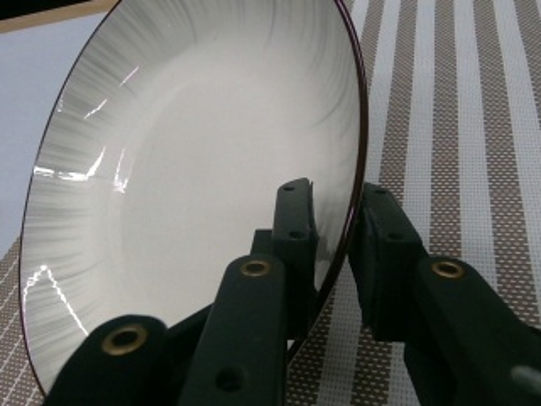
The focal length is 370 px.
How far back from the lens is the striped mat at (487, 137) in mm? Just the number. 155
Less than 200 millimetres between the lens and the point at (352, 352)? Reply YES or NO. YES
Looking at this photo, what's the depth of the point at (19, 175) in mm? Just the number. 273
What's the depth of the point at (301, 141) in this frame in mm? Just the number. 123
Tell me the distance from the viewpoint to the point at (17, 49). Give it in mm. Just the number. 439
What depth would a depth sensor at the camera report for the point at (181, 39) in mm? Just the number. 168
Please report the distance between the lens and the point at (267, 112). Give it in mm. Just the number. 140
